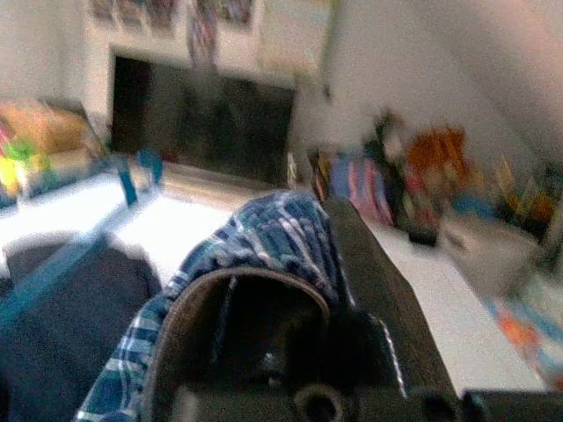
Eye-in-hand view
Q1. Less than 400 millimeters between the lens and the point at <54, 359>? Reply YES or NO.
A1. YES

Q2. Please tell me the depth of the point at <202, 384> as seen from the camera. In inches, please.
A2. 2.2 inches

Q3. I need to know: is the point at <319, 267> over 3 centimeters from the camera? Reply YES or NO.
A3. YES

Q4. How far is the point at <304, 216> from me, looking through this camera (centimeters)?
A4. 7.0 centimeters

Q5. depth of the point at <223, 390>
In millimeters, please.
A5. 54 millimeters

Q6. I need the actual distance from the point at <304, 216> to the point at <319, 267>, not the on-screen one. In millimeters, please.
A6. 12 millimeters

